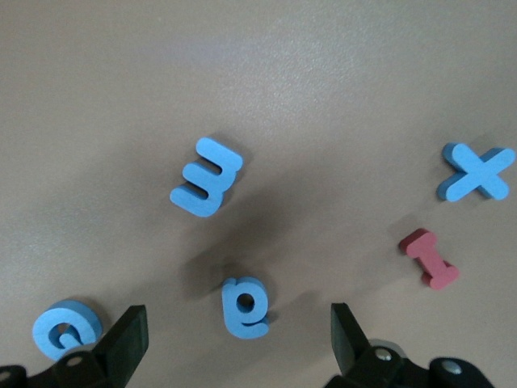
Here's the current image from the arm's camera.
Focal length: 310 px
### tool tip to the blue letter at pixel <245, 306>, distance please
I estimate 9 millimeters.

